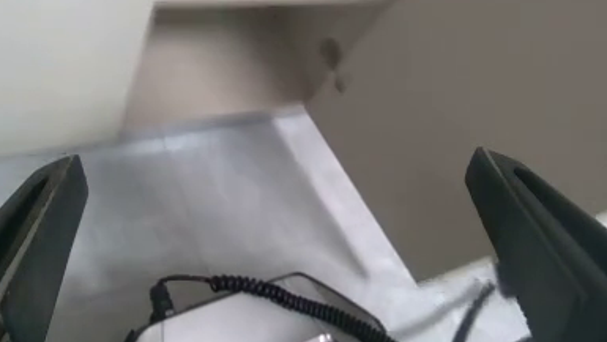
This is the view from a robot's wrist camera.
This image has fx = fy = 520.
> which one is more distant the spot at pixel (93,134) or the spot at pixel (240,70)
the spot at pixel (240,70)
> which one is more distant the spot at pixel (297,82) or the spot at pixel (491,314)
the spot at pixel (491,314)
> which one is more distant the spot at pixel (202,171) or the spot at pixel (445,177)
the spot at pixel (202,171)
